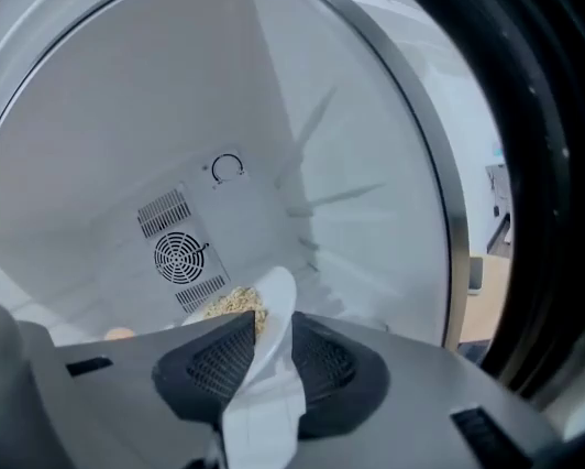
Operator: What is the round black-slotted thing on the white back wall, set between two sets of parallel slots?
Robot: A fan vent
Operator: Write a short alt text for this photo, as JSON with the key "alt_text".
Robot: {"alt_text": "A gripper with dark textured fingers holds a white scoop of grainy tan material in front of a white compartment with a round vent on its back wall."}
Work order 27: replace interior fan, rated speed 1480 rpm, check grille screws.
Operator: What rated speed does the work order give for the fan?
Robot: The work order gives a rated speed of 1480 rpm.
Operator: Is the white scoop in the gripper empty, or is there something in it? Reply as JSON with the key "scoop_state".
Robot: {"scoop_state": "has something in it"}
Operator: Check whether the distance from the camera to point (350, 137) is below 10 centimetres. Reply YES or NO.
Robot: YES
